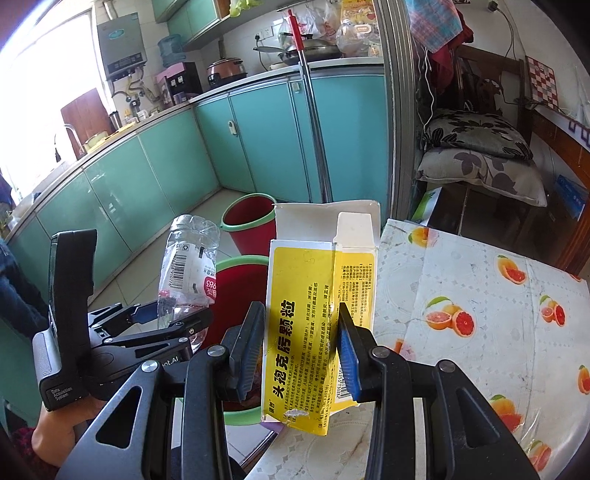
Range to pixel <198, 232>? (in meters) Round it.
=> I'd say 0.23 m.
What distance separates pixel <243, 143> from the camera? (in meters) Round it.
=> About 1.17 m from the camera.
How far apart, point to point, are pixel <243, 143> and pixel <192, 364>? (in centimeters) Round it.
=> Straight line: 130 cm.
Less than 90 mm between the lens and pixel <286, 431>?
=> Nope
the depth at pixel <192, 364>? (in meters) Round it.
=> Depth: 0.07 m.
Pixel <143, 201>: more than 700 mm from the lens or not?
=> Yep
